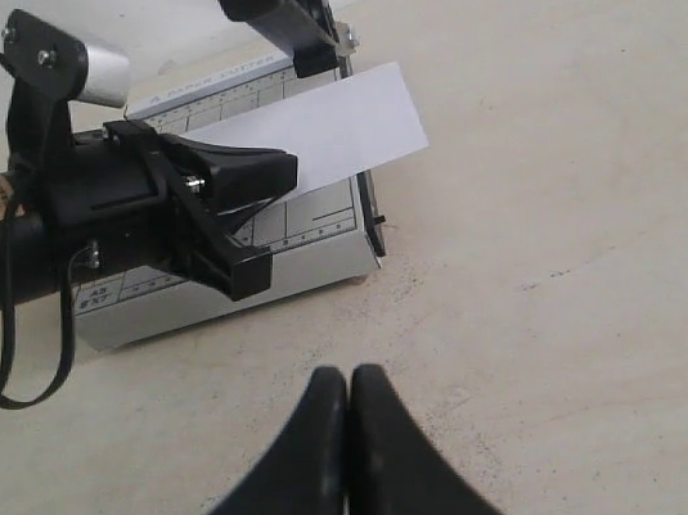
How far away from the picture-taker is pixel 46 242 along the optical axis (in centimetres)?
25.5

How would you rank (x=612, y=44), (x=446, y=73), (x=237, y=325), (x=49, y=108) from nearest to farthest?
(x=49, y=108) → (x=237, y=325) → (x=612, y=44) → (x=446, y=73)

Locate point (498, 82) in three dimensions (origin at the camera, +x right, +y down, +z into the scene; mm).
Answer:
(109, -123, 444)

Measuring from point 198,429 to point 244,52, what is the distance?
1.372 feet

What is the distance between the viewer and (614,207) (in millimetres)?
332

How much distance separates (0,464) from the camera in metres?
0.364

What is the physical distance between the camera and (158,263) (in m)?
0.294

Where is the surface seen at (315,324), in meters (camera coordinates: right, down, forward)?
(-0.016, 0.037, 0.350)

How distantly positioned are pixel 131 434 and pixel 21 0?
45.8cm

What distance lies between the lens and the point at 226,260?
0.252m

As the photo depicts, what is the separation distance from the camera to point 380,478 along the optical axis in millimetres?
79

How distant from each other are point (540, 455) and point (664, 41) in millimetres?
296

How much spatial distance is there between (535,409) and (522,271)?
0.254ft

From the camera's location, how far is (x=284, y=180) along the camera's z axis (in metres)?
0.340

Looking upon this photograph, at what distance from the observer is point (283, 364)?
339mm

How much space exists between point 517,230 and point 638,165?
0.075m

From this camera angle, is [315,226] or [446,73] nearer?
[315,226]

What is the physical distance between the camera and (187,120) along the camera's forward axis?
0.483 meters

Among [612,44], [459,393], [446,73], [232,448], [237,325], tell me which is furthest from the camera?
[446,73]

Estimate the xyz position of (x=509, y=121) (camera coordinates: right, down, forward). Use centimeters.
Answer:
(10.8, -8.9, 41.0)

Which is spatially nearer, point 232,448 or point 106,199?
point 106,199

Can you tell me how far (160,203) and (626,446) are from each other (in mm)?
213
